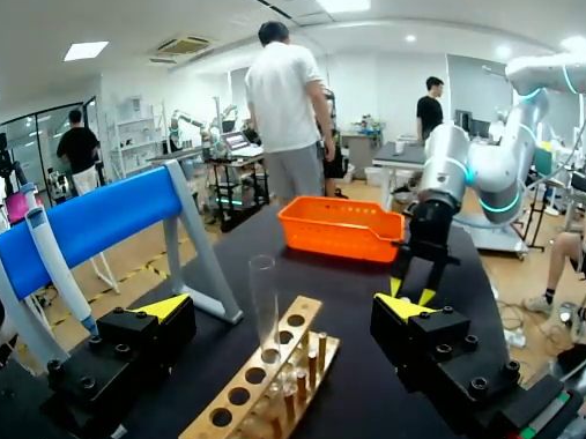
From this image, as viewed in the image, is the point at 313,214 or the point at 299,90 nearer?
the point at 313,214

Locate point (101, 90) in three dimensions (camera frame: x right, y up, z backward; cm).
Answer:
(-345.4, 230.2, -295.3)

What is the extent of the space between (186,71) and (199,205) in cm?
378.1

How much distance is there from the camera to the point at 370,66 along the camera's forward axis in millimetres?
4191

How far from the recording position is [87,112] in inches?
139.55

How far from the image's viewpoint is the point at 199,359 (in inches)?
12.16

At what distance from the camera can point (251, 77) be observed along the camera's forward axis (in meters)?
1.23

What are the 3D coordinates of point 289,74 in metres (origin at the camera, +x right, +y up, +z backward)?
(-0.010, 0.754, -1.121)

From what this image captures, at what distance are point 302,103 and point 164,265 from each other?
1677 mm

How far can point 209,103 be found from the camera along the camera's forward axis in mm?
5351

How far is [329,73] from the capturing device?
15.036 feet

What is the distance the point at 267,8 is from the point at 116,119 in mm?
3139

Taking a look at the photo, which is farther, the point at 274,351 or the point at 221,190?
the point at 221,190

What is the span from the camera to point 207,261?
1.146 ft

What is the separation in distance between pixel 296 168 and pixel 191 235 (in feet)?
3.56

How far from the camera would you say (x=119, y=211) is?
0.24m

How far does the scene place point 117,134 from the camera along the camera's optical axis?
3297 mm

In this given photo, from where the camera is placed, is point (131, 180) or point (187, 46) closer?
point (131, 180)

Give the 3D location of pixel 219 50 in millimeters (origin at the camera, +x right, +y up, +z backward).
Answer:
(-1353, 3165, -3643)

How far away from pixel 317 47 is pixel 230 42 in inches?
67.30

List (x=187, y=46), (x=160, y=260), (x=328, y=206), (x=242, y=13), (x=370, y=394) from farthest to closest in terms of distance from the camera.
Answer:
1. (x=187, y=46)
2. (x=242, y=13)
3. (x=160, y=260)
4. (x=328, y=206)
5. (x=370, y=394)

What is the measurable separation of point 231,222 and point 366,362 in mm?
2329

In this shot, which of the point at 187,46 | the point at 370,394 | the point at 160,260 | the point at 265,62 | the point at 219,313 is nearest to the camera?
the point at 370,394
